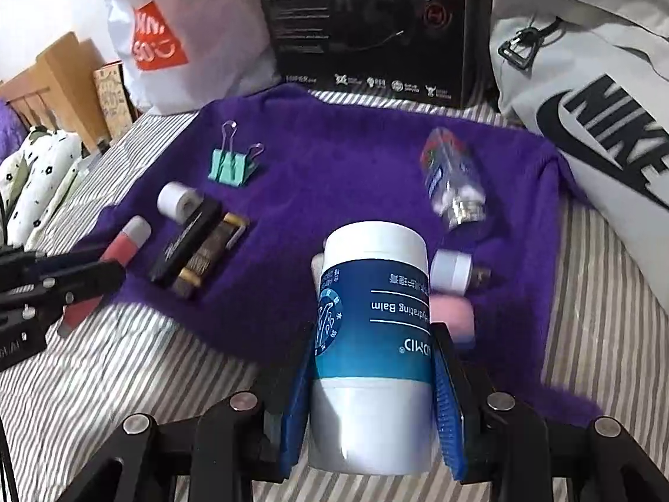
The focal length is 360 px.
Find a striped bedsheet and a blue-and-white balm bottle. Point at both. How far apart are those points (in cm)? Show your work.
Striped bedsheet: pixel (604, 346), depth ≈ 18.5 cm
Blue-and-white balm bottle: pixel (372, 389), depth ≈ 8.6 cm
Gap across the image ≈ 14.7 cm
Depth gap = 18.5 - 8.6 = 9.9 cm
Distance = √(gap across the image² + depth gap²) = √(14.7² + 9.9²) = 17.7 cm
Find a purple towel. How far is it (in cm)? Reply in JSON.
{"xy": [333, 165], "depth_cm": 29.3}
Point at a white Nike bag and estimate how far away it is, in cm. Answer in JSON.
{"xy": [611, 67], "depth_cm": 17.9}
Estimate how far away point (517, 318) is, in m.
0.188
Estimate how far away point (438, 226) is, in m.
0.245
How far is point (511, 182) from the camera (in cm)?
25.0
